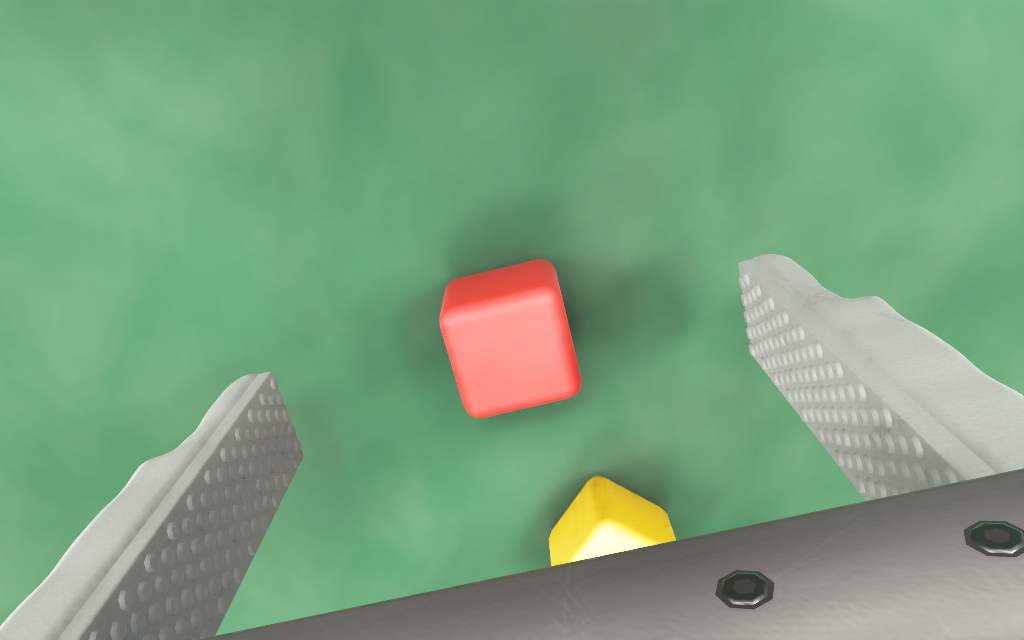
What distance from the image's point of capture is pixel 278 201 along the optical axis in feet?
0.66

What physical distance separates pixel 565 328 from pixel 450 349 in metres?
0.03

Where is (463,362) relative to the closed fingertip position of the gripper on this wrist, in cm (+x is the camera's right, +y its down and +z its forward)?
(-1.1, 0.0, 0.1)

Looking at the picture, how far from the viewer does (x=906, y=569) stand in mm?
63

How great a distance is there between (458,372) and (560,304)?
30mm

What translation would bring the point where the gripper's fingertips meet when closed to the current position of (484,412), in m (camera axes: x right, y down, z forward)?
(-0.007, 0.012, 0.005)

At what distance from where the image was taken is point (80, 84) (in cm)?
19.2

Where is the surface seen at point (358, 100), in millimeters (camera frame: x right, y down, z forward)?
(-38, -55, 194)

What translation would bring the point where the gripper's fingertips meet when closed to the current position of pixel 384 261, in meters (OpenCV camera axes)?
(-0.034, -0.026, 0.023)

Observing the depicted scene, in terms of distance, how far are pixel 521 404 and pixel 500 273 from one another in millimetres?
35

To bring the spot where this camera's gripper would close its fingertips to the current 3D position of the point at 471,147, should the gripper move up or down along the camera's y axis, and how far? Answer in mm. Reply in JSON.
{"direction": "up", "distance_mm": 54}

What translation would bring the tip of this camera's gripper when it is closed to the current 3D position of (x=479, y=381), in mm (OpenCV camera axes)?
(-8, 5, 2)

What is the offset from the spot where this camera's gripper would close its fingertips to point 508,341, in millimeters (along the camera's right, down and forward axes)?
(-1, -5, -1)

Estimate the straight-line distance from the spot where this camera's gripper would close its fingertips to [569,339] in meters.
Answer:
0.01

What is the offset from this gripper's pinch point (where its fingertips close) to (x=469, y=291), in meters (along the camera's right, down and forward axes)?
(-0.010, -0.017, 0.007)

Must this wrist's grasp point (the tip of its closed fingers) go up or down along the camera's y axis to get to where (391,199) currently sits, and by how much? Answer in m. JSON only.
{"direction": "up", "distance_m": 0.041}

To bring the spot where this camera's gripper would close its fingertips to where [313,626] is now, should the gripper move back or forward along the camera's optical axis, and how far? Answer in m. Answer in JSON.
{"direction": "back", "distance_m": 0.111}

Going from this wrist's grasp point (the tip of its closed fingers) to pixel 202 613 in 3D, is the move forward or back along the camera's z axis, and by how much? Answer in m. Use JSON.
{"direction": "back", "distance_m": 0.053}

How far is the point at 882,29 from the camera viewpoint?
190 mm

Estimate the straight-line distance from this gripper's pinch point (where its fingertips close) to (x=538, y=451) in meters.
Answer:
0.05
